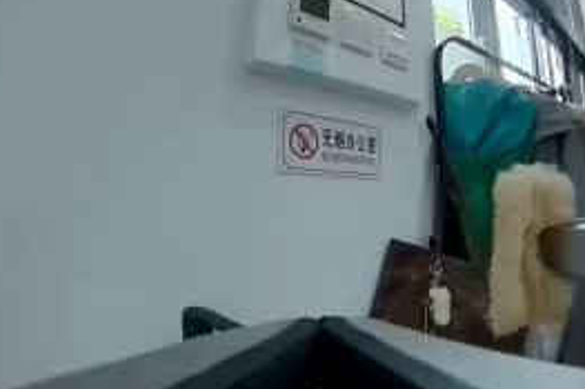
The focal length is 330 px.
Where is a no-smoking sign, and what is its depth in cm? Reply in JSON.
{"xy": [319, 147], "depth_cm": 64.1}
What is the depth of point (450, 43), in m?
0.857
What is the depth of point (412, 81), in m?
0.752
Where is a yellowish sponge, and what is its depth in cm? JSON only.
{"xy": [528, 292], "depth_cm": 16.4}
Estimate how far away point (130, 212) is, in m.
0.437
